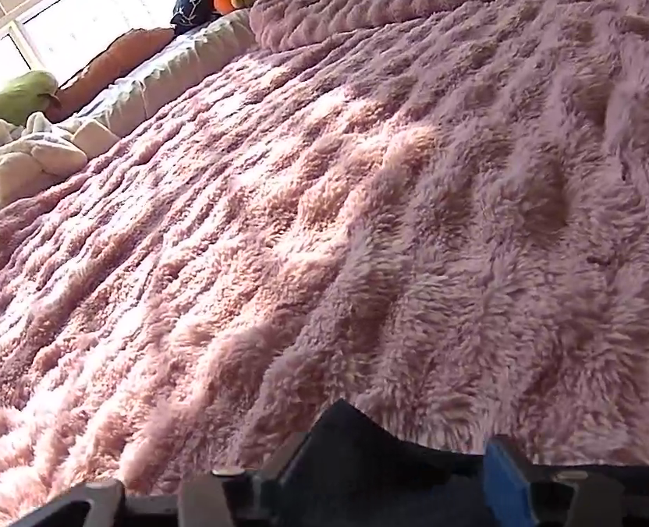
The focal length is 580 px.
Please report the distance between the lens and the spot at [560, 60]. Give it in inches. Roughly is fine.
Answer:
19in
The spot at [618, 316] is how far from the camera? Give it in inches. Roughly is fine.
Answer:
9in
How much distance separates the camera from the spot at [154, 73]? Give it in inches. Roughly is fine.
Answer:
64in
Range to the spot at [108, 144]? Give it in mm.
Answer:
1467mm
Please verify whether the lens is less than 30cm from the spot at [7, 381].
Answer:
no
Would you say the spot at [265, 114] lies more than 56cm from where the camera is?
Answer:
yes
